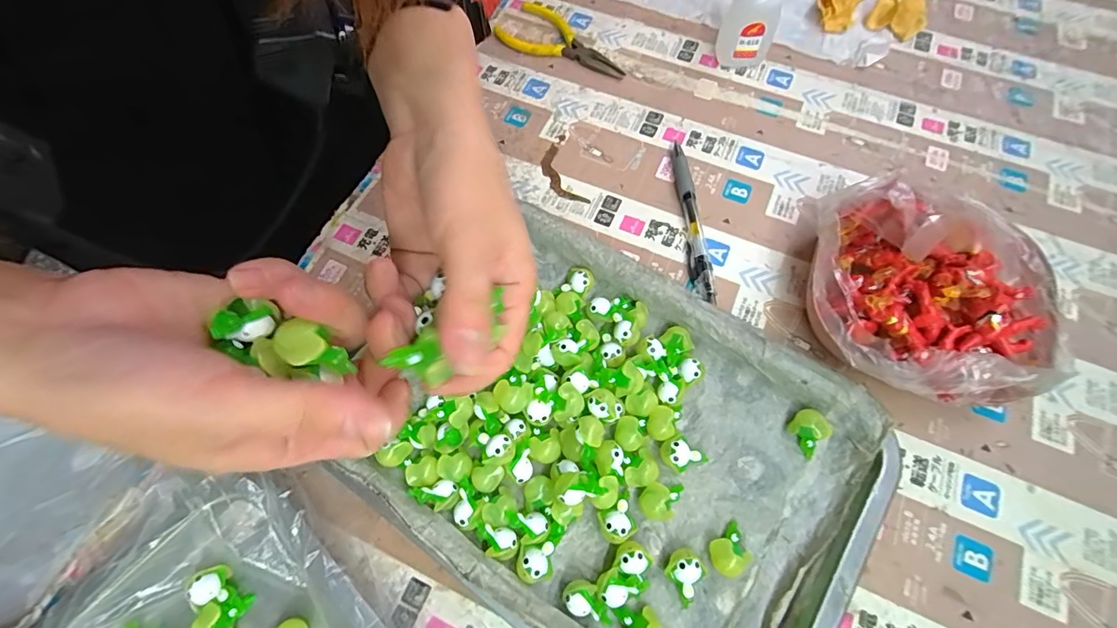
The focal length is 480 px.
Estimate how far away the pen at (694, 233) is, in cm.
35.5
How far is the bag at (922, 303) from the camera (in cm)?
29.5
